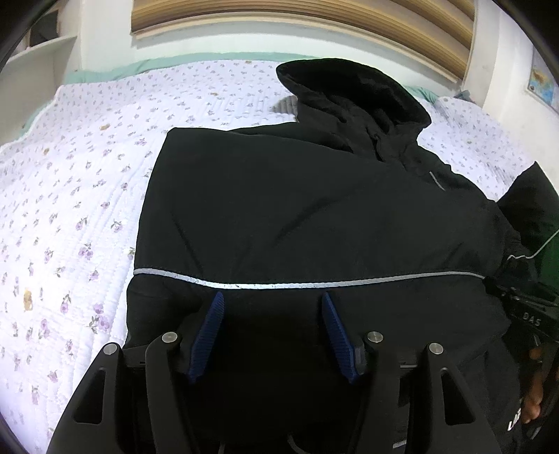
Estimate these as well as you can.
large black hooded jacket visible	Yes.
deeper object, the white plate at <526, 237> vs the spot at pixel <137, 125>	Not in frame.
